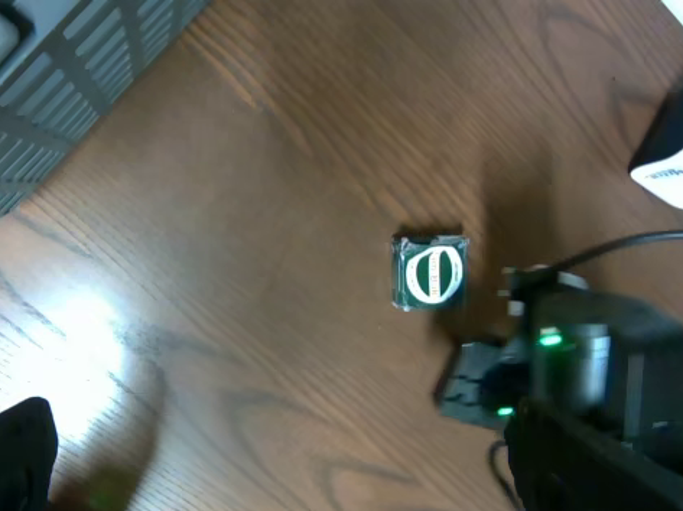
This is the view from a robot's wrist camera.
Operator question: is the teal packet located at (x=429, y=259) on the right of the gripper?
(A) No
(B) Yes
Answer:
(B) Yes
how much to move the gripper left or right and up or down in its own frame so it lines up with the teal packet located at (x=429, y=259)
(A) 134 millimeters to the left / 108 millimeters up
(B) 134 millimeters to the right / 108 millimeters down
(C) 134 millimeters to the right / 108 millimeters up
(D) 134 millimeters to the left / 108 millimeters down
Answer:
(B) 134 millimeters to the right / 108 millimeters down
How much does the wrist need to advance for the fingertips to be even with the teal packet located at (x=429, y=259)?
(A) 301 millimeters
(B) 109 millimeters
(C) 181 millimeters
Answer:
(A) 301 millimeters
